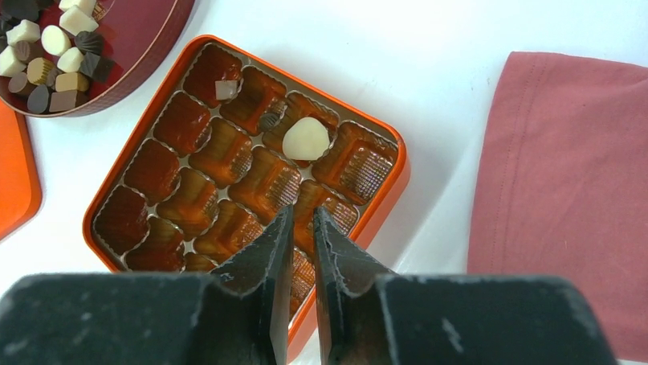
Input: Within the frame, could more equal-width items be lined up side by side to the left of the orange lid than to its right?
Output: No
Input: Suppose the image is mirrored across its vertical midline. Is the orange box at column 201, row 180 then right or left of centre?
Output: Right
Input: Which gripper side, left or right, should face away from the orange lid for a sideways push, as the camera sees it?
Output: Right
